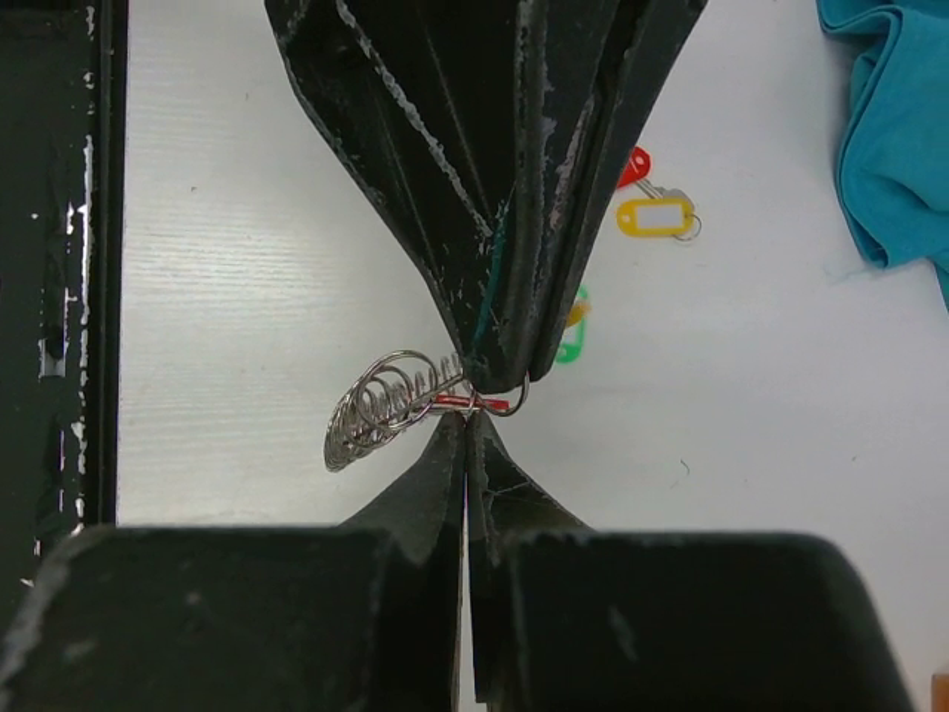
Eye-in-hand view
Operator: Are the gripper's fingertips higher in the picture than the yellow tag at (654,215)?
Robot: No.
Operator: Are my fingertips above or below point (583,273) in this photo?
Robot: Below.
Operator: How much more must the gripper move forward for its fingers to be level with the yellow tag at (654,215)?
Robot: 20.5 cm.
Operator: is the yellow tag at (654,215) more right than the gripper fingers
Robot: Yes.
